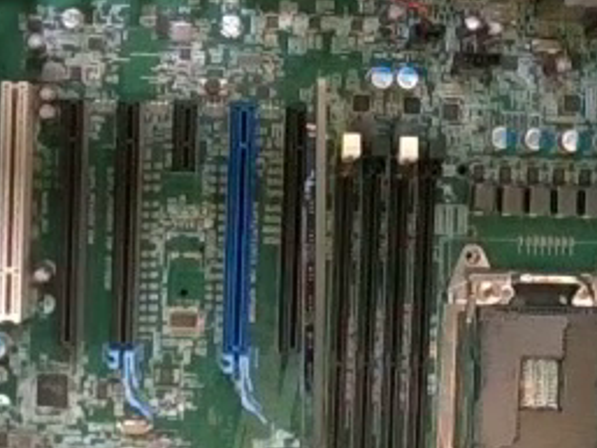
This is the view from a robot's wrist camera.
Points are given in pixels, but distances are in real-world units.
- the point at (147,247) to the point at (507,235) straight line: 13.5 centimeters
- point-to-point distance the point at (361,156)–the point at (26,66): 12.7 centimeters
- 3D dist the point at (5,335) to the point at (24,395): 2.4 centimeters
